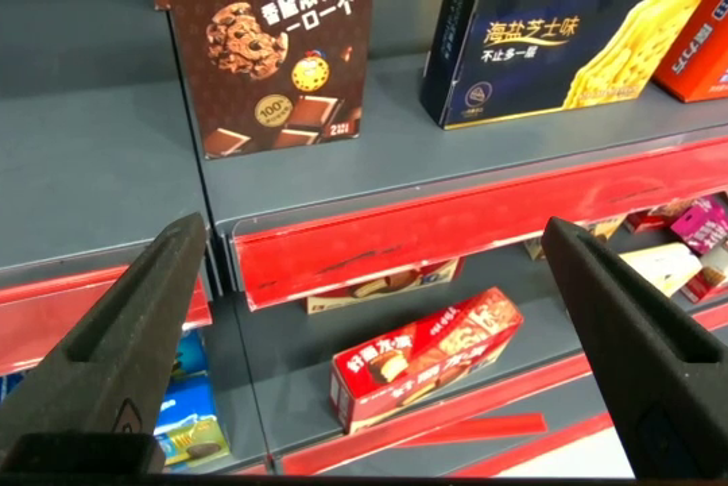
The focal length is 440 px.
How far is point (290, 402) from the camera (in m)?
0.535
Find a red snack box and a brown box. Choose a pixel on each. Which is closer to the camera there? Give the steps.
Red snack box: at (391, 370), depth ≈ 46.5 cm
Brown box: at (274, 53), depth ≈ 19.0 cm
Depths: 19.0 < 46.5
Closer: brown box
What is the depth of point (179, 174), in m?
0.215
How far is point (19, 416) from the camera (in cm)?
6.5
